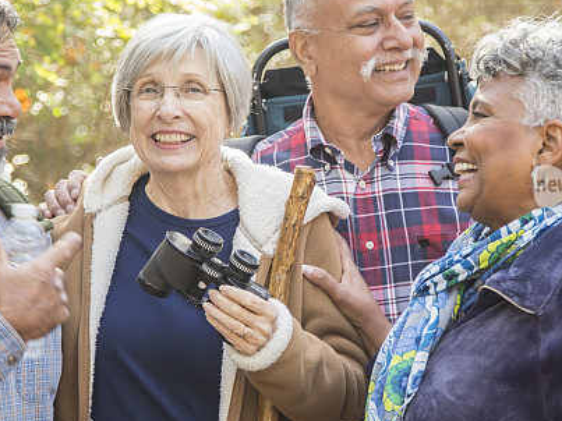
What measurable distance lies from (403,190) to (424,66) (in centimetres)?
81

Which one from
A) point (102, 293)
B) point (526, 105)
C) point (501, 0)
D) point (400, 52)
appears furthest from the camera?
point (501, 0)

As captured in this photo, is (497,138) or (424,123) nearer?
(497,138)

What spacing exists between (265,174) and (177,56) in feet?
1.40

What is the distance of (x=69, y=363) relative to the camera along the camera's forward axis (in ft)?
9.41

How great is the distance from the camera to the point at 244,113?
122 inches

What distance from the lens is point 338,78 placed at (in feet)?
12.1

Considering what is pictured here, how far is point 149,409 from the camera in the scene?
2.81 m

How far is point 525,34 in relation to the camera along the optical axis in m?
2.47

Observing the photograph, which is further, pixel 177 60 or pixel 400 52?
pixel 400 52

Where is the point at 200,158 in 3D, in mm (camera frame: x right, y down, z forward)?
(-227, -147, 2943)

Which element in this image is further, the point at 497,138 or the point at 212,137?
the point at 212,137

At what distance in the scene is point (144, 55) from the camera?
9.67 ft

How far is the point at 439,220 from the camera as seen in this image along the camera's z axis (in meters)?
3.42

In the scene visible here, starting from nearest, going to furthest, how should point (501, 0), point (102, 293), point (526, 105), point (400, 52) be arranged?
point (526, 105) → point (102, 293) → point (400, 52) → point (501, 0)

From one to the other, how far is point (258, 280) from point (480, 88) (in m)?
0.82

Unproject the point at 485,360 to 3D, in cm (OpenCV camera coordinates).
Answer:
(44, 32, 224)

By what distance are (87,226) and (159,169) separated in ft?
0.91

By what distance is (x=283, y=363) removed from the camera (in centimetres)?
259

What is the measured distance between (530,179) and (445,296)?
1.14 feet

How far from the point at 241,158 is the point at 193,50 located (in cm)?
35

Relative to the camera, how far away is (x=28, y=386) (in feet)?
8.85

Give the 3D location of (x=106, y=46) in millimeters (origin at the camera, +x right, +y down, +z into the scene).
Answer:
(-1255, -1180, 7518)
